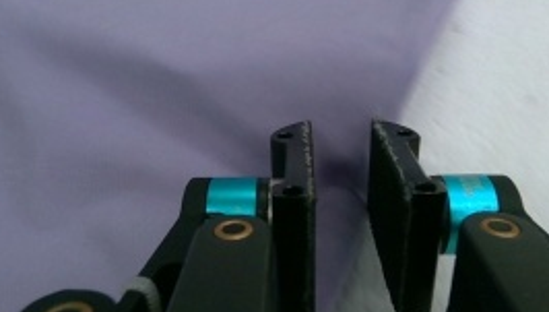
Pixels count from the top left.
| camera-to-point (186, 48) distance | 5 inches |
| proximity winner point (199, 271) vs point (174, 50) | point (199, 271) |
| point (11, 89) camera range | 5 inches |
